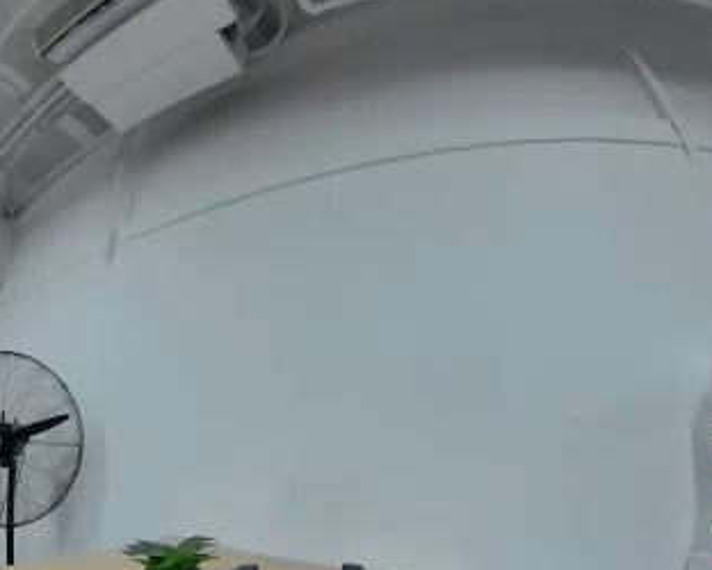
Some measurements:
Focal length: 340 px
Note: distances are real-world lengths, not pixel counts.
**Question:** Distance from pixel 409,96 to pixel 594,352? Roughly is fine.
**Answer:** It's about 47 inches.

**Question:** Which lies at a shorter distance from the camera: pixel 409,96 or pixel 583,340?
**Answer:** Should be pixel 583,340.

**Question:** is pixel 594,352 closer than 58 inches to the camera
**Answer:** yes

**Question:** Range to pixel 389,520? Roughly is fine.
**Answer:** I'd estimate 30 inches.

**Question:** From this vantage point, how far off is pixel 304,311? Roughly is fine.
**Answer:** Its depth is about 44 inches.

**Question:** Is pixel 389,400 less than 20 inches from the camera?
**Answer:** no

